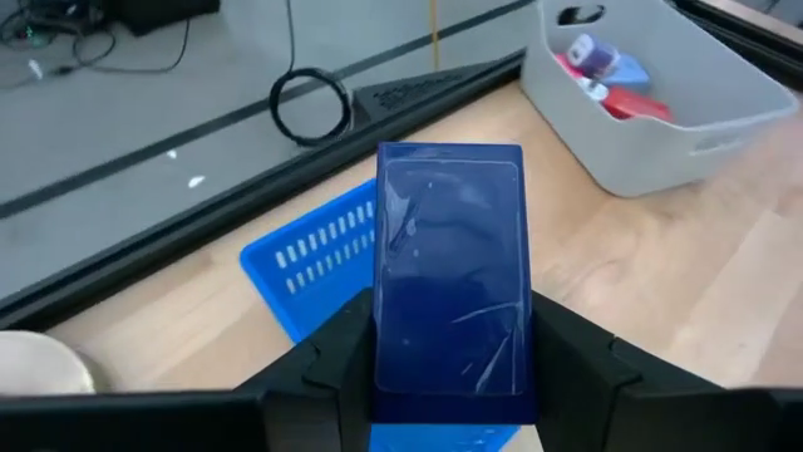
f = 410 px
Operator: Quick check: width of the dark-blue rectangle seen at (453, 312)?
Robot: 3cm
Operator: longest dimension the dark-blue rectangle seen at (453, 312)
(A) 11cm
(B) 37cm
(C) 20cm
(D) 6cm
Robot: D
